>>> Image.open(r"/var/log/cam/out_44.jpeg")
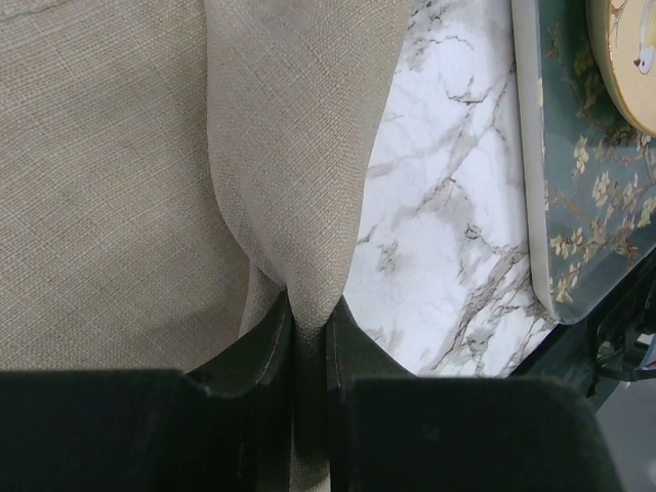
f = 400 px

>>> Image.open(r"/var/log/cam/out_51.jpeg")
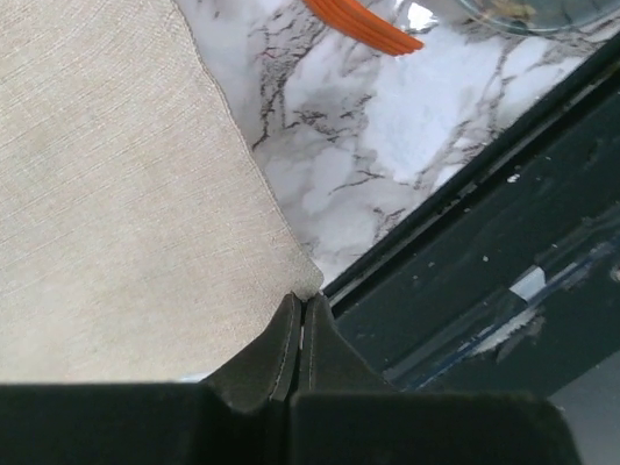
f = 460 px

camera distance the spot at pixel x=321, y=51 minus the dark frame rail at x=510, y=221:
-37 mm
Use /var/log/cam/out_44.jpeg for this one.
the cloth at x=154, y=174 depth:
125 mm
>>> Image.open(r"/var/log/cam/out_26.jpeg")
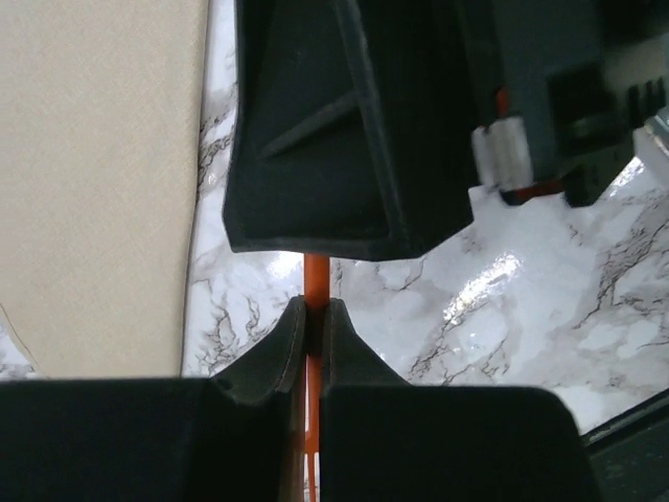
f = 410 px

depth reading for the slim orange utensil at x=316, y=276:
134 mm
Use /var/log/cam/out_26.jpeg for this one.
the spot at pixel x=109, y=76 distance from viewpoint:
289 mm
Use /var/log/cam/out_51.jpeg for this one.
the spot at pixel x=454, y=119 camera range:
166 mm
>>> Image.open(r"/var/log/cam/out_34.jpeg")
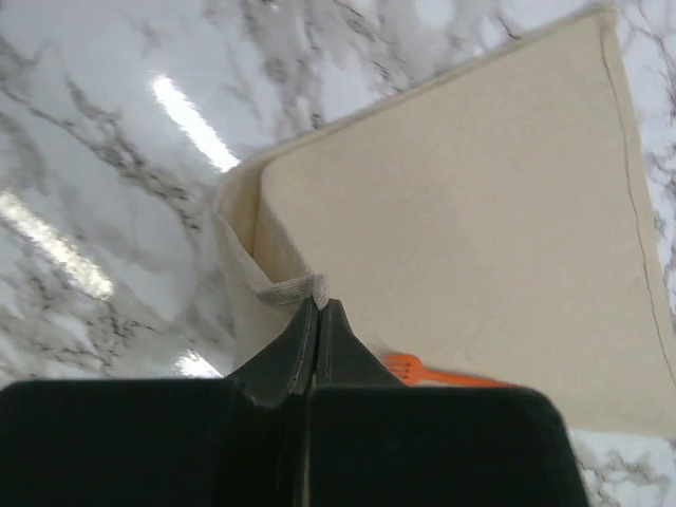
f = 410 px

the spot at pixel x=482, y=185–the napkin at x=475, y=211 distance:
21 mm
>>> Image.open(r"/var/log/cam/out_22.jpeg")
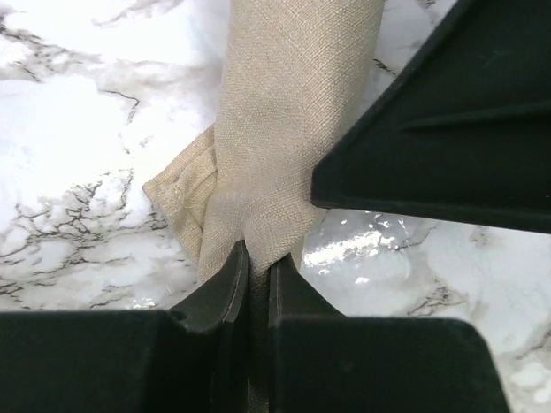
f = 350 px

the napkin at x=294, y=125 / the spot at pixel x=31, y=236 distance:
128 mm
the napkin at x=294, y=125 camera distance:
121 mm
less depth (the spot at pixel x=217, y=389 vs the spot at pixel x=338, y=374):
the spot at pixel x=338, y=374
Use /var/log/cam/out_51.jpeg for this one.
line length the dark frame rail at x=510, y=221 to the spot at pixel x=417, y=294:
50 mm
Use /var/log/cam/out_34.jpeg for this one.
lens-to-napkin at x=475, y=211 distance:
314 mm
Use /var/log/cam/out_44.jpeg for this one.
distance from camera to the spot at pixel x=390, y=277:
193 mm
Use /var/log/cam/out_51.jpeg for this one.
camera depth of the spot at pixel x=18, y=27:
140 mm
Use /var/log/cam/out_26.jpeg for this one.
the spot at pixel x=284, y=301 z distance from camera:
298 mm
